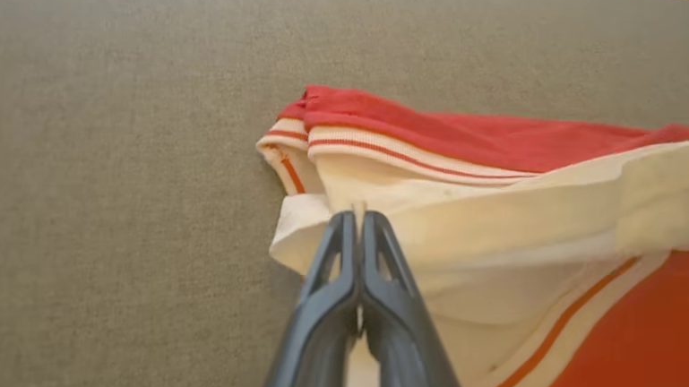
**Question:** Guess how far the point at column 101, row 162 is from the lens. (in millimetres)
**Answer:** 176

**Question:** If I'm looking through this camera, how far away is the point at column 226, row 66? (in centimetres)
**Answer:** 21.9

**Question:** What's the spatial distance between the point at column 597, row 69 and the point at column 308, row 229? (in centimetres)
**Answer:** 24.2

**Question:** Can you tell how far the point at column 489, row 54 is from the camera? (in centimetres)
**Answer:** 26.8

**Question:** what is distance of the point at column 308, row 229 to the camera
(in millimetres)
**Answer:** 149

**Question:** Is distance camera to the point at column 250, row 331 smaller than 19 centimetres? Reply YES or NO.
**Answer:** YES

